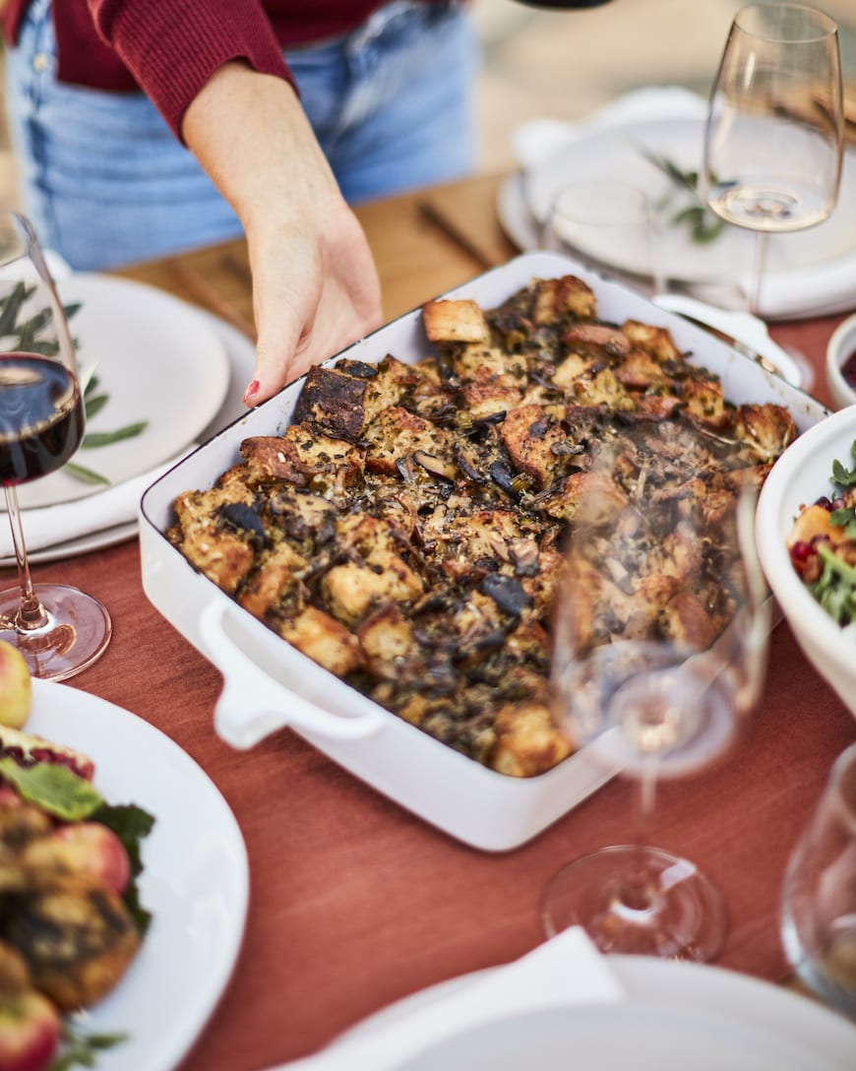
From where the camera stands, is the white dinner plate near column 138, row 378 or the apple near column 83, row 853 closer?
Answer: the apple
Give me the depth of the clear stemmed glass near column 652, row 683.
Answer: 73.3 cm
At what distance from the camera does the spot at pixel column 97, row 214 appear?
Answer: 135.5 cm
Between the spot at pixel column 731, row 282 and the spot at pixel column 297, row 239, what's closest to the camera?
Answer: the spot at pixel column 297, row 239
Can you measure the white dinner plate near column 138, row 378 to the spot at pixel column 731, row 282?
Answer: 39.6 cm
